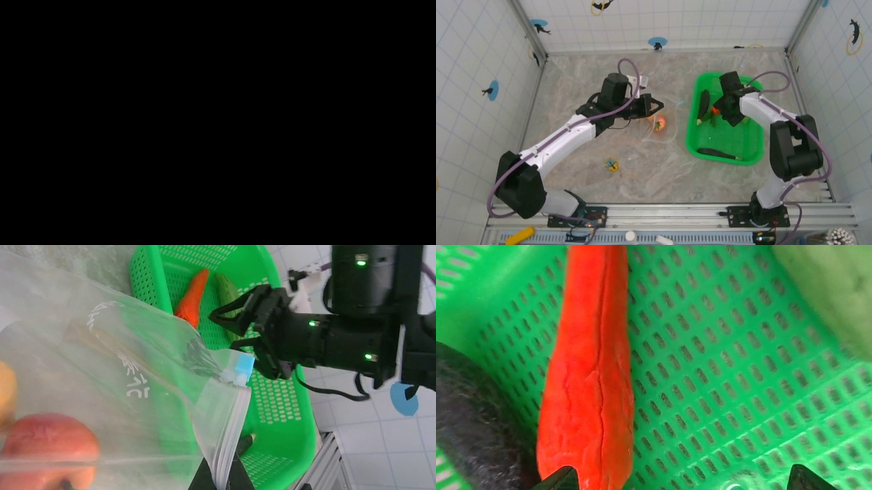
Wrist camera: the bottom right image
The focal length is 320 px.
[request] Relative to the hand, does the orange carrot @ (595, 349) fall on the left or right?
[reply] left
